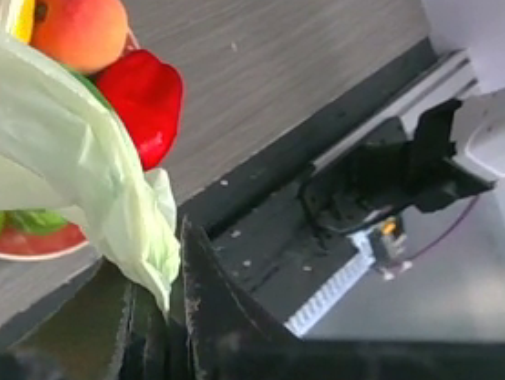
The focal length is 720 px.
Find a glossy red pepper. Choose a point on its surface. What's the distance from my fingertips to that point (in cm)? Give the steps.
Where the fingertips would meet: pixel (162, 228), depth ≈ 14.9 cm
Glossy red pepper: pixel (143, 86), depth ≈ 49.2 cm
Forward = object depth - fingertip depth = 49.2 - 14.9 = 34.3 cm
Right of the fingertips ≈ -2.1 cm
Down from the fingertips ≈ -5.5 cm
Straight-line distance = sqrt(forward^2 + right^2 + down^2) = sqrt(34.3^2 + (-2.1)^2 + (-5.5)^2) = 34.8 cm
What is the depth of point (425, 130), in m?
0.660
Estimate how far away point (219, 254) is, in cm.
61.4
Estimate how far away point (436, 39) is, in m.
0.943
